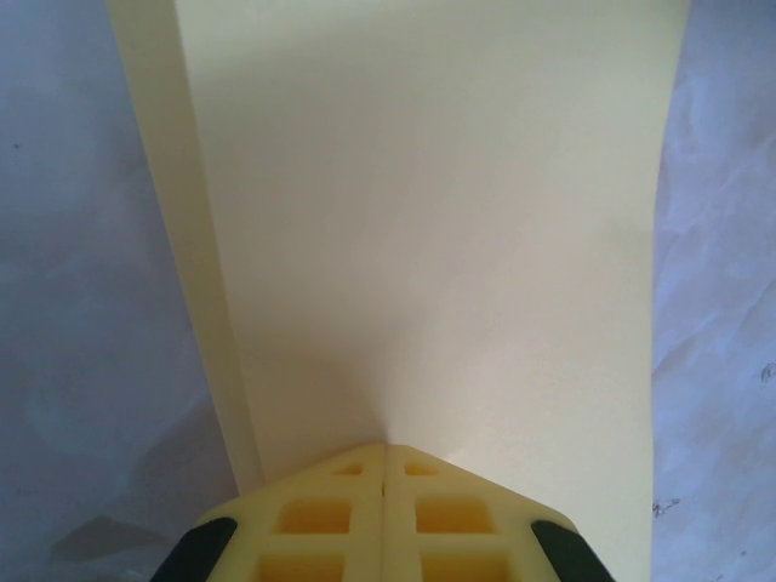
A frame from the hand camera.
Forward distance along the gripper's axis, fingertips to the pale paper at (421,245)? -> Close to 12 mm.
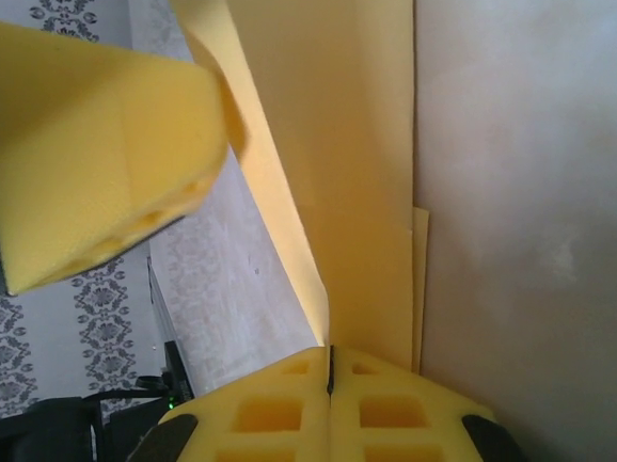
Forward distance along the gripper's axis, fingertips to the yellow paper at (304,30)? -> Close to 7 mm.
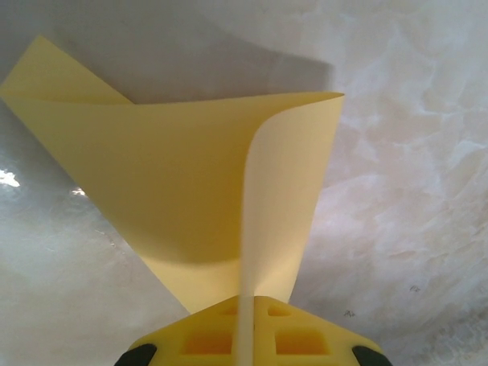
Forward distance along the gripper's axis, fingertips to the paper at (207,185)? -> Close to 14 mm.
